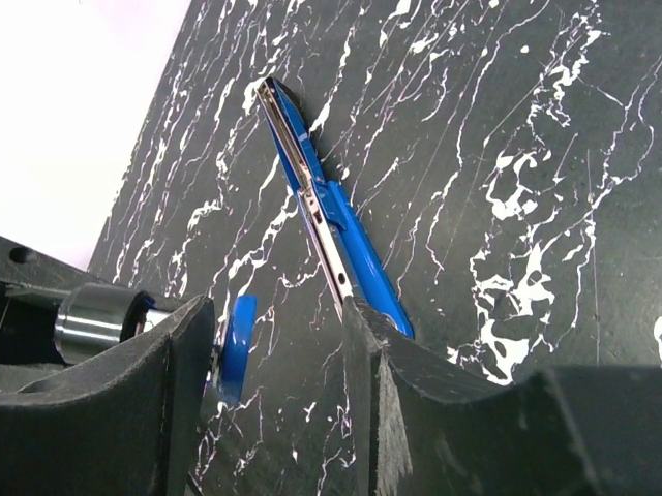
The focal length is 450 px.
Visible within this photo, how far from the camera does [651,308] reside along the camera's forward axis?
21.6cm

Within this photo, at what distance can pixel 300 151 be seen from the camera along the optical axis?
1.207 ft

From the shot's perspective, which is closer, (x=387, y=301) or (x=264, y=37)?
(x=387, y=301)

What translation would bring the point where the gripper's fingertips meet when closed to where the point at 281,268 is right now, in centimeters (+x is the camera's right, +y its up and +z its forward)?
(-2.4, 0.2, 23.6)

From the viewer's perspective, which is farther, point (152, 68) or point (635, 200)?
point (152, 68)

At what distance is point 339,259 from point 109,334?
19.1 cm

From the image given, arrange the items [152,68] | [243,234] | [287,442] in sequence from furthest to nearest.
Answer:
1. [152,68]
2. [243,234]
3. [287,442]

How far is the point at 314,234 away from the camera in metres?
0.331

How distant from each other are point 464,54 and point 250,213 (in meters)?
0.229

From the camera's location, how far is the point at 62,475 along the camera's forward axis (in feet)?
0.176

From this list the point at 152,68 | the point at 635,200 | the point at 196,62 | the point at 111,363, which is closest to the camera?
the point at 111,363

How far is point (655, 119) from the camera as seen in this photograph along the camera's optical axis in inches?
9.21

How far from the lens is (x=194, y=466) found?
1.305 feet

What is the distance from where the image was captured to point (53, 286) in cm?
18.1

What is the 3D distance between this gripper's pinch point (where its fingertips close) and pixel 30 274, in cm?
11.3

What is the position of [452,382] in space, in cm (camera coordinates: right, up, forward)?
(2.1, -2.3, 7.9)

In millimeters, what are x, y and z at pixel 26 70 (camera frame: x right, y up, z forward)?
(-411, 240, 574)

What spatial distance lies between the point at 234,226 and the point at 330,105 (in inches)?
5.90

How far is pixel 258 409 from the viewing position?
363 millimetres

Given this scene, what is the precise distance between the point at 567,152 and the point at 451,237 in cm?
7.9

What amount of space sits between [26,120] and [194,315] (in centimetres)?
64.3

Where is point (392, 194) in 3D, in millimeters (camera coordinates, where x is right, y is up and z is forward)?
(44, 38, 327)

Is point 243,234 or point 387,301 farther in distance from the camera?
point 243,234

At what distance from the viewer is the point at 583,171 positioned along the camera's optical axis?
24.9cm

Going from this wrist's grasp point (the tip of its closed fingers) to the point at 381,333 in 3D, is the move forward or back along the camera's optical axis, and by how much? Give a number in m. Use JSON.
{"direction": "back", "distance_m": 0.040}

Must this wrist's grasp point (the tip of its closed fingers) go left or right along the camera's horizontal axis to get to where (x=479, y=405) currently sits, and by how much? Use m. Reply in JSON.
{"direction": "right", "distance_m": 0.033}

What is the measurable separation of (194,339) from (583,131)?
239 millimetres
